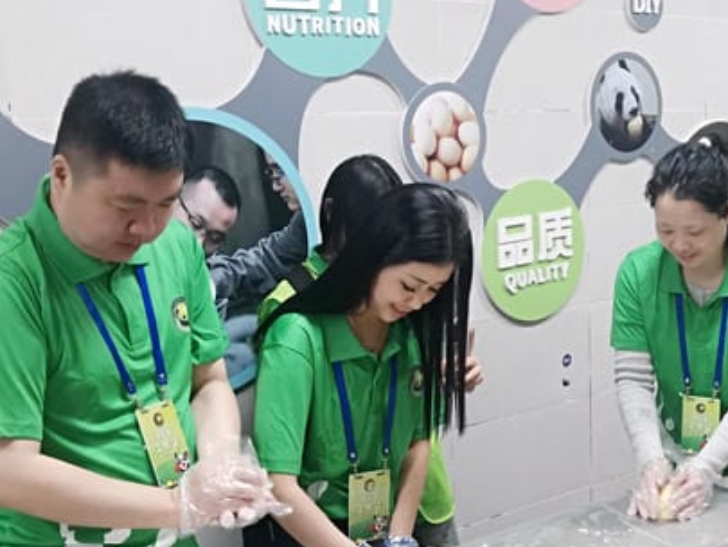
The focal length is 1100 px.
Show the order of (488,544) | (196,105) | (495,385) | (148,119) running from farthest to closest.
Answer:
1. (495,385)
2. (196,105)
3. (488,544)
4. (148,119)

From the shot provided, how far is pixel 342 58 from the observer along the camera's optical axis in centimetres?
272

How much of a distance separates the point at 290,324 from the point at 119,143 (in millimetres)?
506

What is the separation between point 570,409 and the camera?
331cm

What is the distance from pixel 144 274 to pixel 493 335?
1.49m

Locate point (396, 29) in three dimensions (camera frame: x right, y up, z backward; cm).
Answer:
(9, 61, -283)

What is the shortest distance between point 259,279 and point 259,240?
0.09m

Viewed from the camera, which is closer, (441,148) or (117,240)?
(117,240)

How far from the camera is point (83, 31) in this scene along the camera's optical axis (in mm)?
2355

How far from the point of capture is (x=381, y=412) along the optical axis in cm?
203

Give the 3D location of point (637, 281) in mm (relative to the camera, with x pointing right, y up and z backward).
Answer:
(642, -19, -2546)

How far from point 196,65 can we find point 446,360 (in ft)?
3.01

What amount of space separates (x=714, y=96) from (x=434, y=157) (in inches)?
47.3

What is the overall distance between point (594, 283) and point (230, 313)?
1.24 meters

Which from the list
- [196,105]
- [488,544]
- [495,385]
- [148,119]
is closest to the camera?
[148,119]

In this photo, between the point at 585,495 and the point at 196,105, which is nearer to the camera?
the point at 196,105

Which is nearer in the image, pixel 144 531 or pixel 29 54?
pixel 144 531

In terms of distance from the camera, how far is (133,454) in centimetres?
176

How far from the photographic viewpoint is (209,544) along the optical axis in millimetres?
2603

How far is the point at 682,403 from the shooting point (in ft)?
8.27

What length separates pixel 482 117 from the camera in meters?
3.02

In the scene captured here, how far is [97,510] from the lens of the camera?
1.61 meters

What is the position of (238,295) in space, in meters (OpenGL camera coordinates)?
(-0.29, -0.05, -2.62)
